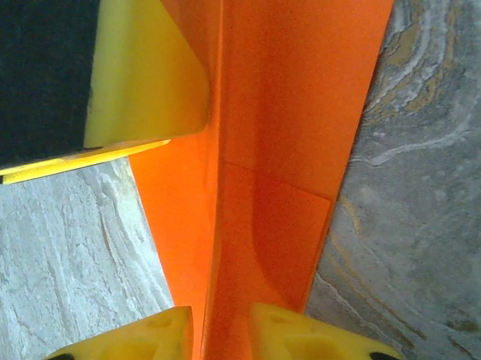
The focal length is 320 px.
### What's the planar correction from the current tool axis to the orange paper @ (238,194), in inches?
Right: 0.2 inches and up: 1.2 inches.

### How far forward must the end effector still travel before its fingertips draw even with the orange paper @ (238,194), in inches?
About 0.9 inches.

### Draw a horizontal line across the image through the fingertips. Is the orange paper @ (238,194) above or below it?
Above.

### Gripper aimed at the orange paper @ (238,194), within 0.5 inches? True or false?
False

